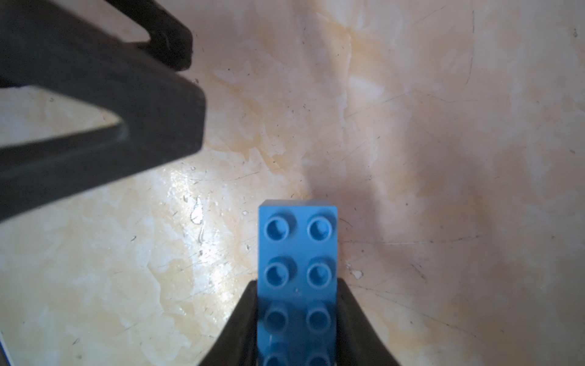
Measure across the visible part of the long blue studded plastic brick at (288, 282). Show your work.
True size ≈ 3.2 cm
Opposite edges: (257, 282), (336, 283)
Size in the image = √((336 - 257)² + (283 - 282)²) = 79 px
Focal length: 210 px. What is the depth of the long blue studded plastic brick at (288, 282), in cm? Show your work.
Depth = focal length × true size / size in the image = 210 × 3.2 / 79 = 8.5 cm
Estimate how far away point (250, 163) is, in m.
0.142
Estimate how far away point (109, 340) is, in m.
0.143
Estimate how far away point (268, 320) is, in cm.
7.9
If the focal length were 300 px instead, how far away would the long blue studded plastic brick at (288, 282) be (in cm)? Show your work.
Depth = focal length × true size / size in the image = 300 × 3.2 / 79 = 12.2 cm
